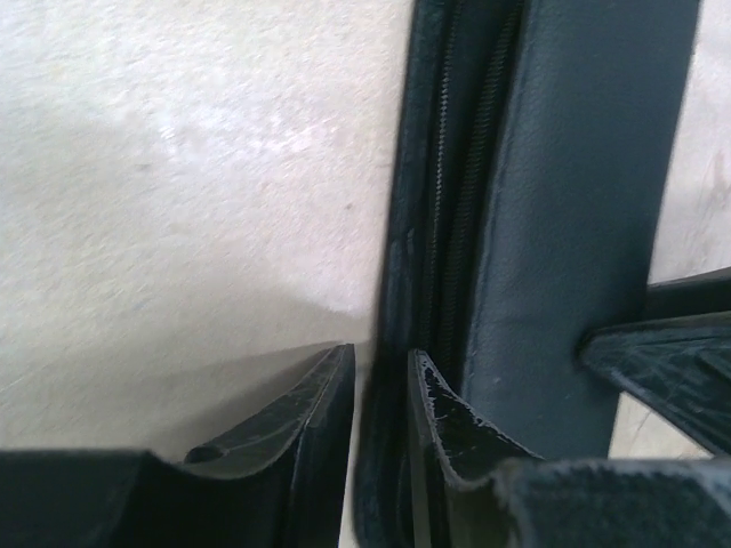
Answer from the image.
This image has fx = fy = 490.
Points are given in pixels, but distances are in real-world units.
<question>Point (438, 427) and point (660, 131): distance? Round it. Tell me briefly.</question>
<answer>Somewhere around 0.14 metres.</answer>
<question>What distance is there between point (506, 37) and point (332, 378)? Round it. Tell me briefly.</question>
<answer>Approximately 0.11 metres.</answer>
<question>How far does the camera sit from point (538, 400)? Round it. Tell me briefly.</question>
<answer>0.16 metres from the camera.</answer>
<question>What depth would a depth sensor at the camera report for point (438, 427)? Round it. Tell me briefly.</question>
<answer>0.08 metres.</answer>
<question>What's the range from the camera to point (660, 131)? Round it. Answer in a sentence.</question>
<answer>Its depth is about 0.16 metres.</answer>
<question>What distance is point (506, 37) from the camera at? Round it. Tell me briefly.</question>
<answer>Approximately 0.14 metres.</answer>
